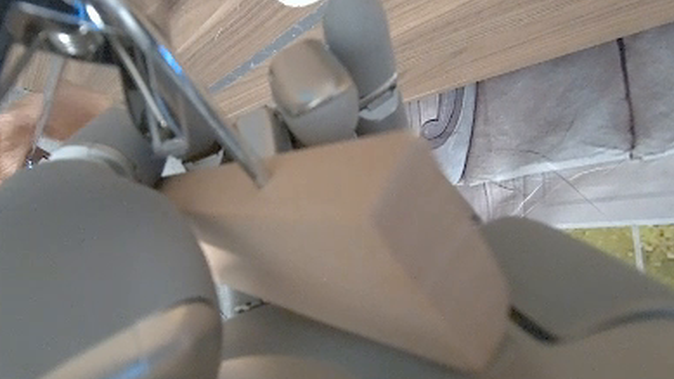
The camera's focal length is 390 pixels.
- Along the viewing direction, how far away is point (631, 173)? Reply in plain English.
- It's 0.448 meters away.
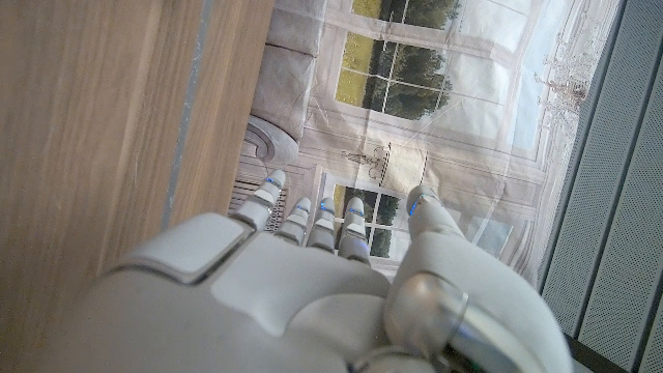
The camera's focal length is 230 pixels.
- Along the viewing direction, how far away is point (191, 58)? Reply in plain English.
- It's 0.272 meters away.
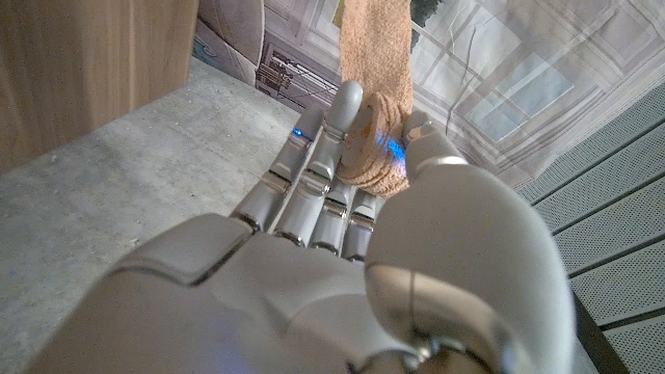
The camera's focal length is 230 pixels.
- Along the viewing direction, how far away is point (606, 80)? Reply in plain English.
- It's 0.458 meters away.
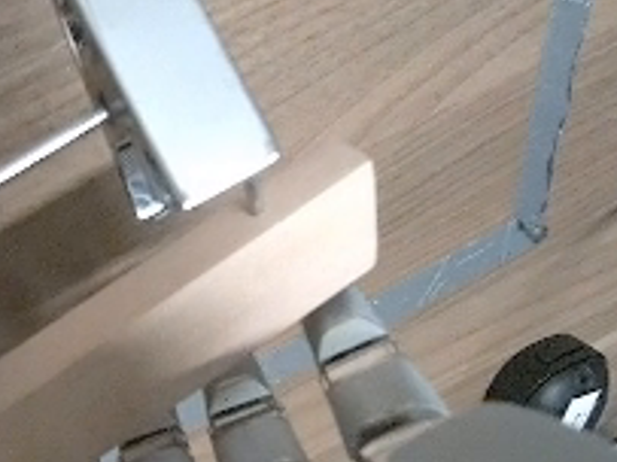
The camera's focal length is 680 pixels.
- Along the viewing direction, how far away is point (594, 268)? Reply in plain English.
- It's 0.384 meters away.
